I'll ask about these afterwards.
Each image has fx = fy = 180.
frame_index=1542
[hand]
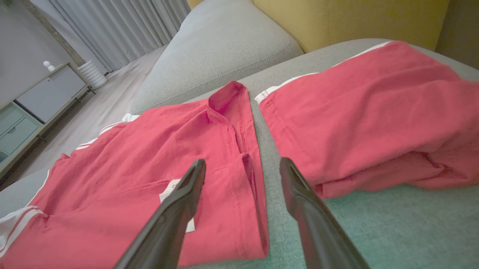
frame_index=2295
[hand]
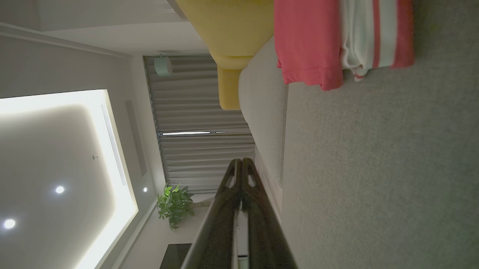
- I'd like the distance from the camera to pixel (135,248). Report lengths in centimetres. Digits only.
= 295.0
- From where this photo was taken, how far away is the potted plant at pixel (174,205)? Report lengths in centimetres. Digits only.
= 333.3
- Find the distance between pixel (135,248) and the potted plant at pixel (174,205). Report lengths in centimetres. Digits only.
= 88.2
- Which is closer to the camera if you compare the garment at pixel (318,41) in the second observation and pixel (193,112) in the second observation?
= garment at pixel (318,41) in the second observation
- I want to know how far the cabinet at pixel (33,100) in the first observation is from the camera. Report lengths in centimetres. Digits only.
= 176.2
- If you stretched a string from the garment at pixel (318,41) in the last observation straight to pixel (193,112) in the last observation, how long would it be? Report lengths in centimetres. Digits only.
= 375.9
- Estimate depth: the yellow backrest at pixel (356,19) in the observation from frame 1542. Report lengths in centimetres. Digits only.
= 37.2
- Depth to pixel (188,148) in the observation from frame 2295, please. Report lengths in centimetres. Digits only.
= 397.5
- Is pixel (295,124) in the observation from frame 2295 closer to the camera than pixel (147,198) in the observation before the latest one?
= No.
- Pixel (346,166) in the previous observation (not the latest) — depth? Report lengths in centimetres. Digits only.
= 11.8
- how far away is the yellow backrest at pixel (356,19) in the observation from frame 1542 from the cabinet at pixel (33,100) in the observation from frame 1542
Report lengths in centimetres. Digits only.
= 273.0
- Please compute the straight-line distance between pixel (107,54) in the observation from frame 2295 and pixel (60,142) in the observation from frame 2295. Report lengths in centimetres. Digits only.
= 145.7
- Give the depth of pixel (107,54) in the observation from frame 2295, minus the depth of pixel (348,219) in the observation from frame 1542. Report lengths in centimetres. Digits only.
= 251.4
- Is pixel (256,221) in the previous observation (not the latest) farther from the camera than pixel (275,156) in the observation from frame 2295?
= No.
